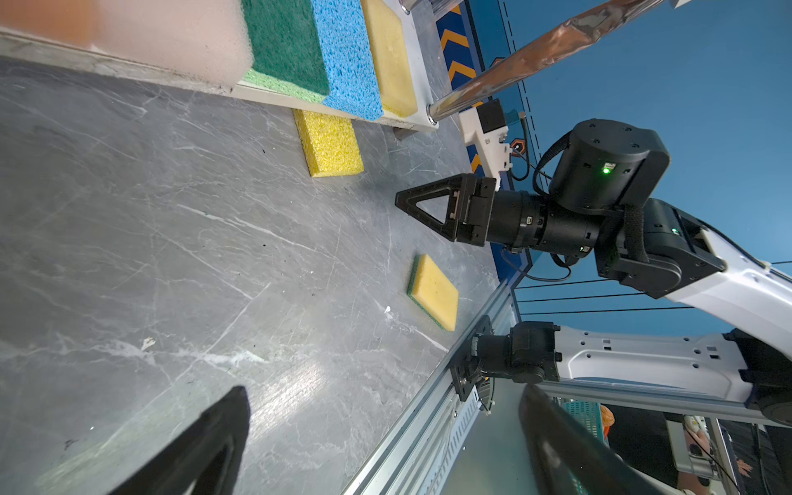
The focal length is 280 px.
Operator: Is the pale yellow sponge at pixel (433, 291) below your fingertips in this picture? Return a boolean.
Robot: false
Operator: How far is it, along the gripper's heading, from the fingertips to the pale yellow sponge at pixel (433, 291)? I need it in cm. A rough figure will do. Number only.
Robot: 29
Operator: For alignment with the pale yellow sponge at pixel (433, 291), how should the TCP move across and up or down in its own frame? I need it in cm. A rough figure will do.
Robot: right by 8 and down by 17
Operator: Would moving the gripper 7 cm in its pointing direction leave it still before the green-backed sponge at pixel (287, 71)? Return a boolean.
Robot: true
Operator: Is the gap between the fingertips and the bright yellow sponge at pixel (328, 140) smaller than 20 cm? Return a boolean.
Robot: false
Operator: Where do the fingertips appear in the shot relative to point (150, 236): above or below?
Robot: below
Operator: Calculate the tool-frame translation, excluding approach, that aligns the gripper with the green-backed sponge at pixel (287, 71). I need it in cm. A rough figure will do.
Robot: left by 7 and up by 10
